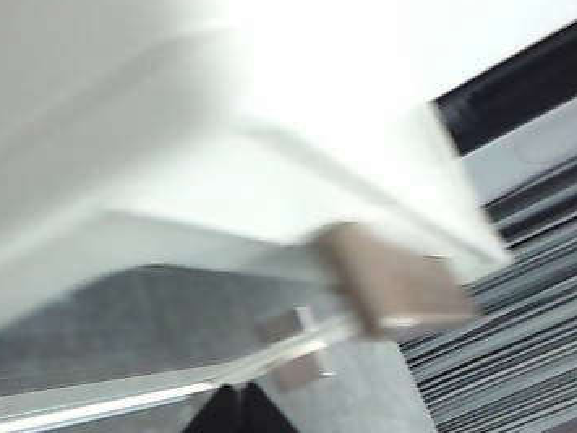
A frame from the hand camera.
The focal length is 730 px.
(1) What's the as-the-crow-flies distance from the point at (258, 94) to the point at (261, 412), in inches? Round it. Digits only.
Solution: 2
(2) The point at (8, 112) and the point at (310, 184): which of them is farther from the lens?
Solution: point at (310, 184)
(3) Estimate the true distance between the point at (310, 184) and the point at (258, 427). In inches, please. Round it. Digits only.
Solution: 2
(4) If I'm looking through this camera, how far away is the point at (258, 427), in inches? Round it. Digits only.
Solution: 4
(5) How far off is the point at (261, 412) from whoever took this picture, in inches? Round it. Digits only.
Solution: 4
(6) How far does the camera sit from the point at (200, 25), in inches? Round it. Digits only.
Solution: 4
